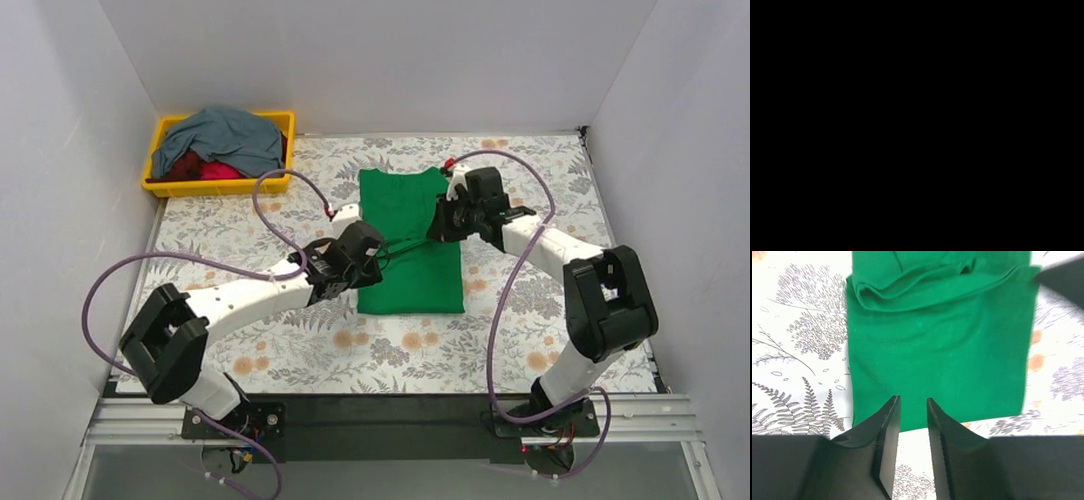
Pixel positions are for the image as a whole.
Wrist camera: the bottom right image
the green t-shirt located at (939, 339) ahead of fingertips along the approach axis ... 100 millimetres
